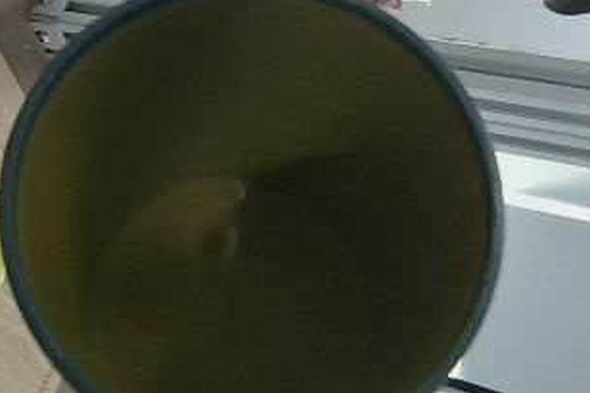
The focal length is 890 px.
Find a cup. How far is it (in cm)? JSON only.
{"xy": [253, 202], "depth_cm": 20.7}
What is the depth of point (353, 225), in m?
0.193
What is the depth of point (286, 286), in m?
0.199
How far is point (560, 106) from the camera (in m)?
0.471
